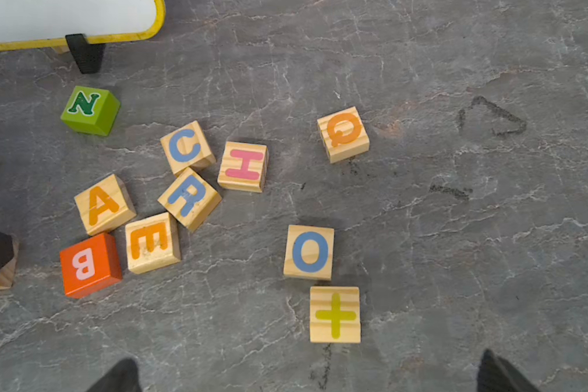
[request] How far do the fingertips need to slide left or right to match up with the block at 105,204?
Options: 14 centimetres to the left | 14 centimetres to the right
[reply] 14 centimetres to the left
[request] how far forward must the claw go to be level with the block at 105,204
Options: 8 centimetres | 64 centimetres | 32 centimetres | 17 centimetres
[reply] 17 centimetres
